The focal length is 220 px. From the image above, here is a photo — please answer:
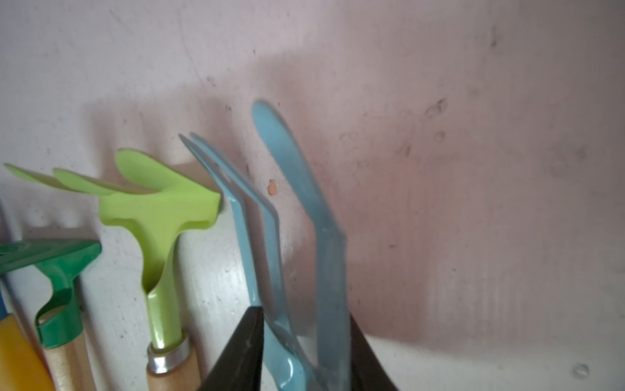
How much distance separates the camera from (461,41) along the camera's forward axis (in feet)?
0.218

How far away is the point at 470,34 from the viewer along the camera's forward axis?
6.6 centimetres

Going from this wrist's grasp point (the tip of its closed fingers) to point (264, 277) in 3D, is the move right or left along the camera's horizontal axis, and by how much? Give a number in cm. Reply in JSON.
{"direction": "left", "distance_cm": 1.8}

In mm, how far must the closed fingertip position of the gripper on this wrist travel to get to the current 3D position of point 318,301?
10

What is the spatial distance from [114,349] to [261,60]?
0.634 feet

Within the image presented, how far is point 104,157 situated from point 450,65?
0.155 metres

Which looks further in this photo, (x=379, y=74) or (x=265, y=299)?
(x=265, y=299)

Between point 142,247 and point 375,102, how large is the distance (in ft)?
0.404

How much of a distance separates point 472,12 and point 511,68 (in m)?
0.019

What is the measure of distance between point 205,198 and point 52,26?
0.347ft

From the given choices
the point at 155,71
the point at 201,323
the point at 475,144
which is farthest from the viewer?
the point at 201,323

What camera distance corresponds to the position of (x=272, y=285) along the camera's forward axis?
0.101 meters

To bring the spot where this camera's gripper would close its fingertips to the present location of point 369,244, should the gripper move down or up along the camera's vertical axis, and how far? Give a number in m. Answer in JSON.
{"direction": "up", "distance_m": 0.032}

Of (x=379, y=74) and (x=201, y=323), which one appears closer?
(x=379, y=74)

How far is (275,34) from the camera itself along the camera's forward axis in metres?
0.079

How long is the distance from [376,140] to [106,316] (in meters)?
0.189

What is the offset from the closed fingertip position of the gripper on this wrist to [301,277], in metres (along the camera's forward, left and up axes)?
(0.002, 0.001, 0.017)

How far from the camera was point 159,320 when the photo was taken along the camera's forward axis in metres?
0.107

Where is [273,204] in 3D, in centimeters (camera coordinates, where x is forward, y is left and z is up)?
(9.3, 1.2, -0.4)

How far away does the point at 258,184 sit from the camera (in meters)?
0.093

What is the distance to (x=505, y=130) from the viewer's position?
0.068 metres

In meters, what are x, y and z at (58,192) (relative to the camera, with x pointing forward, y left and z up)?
(0.127, 0.142, 0.001)

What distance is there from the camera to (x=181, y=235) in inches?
4.35

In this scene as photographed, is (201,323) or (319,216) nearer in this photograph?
(319,216)

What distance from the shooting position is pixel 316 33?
76mm

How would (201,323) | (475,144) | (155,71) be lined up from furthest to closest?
(201,323)
(155,71)
(475,144)

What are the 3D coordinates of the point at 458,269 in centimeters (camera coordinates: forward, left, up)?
(8.1, -5.8, -2.6)
